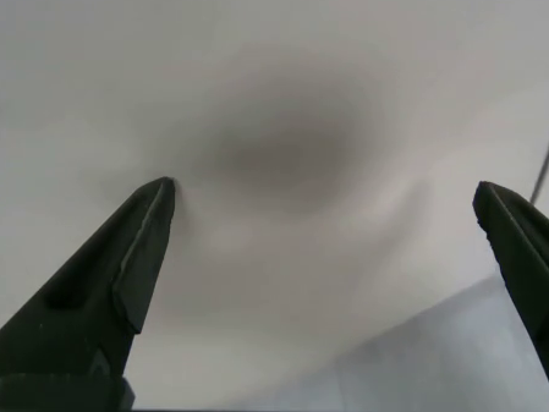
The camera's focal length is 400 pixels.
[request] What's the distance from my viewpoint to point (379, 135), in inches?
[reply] 6.8 inches
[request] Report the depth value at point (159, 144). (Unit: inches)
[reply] 6.2 inches
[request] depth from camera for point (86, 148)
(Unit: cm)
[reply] 15.7 centimeters
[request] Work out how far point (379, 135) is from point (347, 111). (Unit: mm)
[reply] 24 millimeters
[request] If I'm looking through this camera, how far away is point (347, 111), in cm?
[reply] 15.9 centimeters
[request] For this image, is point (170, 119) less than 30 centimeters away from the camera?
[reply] Yes
